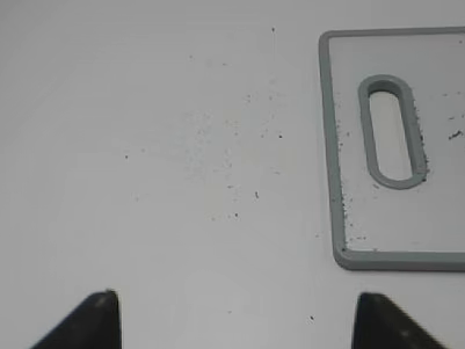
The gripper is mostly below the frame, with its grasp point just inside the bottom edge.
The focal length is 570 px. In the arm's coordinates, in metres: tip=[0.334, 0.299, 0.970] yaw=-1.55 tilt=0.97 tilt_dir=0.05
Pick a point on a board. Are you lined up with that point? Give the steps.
Board: at (336, 155)
Going straight down, the gripper lands: below the image
Error right in the image ≈ 0.070 m
Error up in the image ≈ 0.219 m
Image right, in the arm's axes = (cos(yaw), sin(yaw)) = (cos(-1.55), sin(-1.55)) = (0.021, -1.000)
Image up, in the arm's axes = (-sin(yaw), cos(yaw)) = (1.000, 0.021)
Move = error right * image right + error up * image up = 0.070 * (0.021, -1.000) + 0.219 * (1.000, 0.021) = (0.220, -0.065) m
Target = tip + move = (0.334, 0.299) + (0.220, -0.065) = (0.554, 0.234) m
Distance to move = sqrt(0.220^2 + (-0.065)^2) = 0.229 m
Lined up (within 0.02 m)? 0.229 >= 0.02, so no
